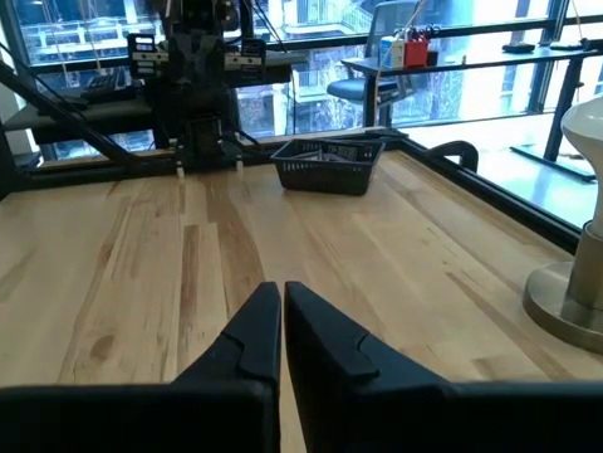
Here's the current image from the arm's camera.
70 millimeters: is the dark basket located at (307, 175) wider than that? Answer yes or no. Yes
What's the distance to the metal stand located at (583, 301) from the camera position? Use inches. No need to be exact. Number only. 13
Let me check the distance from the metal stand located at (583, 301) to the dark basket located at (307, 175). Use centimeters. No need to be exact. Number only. 37
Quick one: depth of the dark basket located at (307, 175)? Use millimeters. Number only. 614
